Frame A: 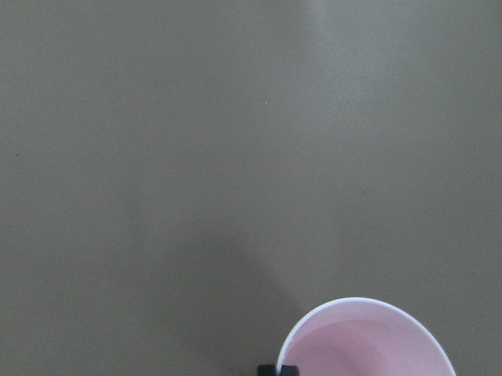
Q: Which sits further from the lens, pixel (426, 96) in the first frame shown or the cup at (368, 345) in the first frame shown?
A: pixel (426, 96) in the first frame shown
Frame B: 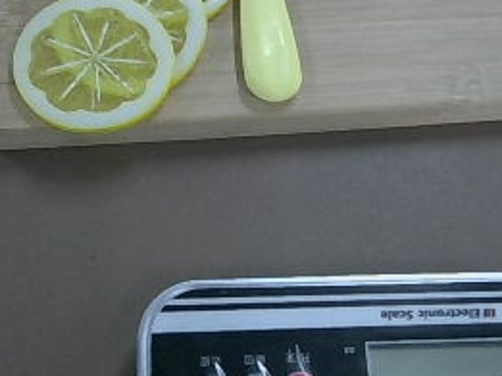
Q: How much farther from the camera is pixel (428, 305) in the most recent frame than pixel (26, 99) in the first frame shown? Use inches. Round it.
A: 2
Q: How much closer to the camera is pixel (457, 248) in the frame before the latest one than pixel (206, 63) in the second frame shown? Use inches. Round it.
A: 3
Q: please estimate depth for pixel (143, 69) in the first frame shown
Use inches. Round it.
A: 11
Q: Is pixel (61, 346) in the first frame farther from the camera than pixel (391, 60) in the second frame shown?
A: no
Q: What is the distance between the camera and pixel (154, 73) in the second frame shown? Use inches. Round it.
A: 13
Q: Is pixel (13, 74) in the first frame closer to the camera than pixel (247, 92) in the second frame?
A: yes
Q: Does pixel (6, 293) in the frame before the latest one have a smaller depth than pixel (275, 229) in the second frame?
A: yes
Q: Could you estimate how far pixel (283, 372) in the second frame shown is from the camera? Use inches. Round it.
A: 12
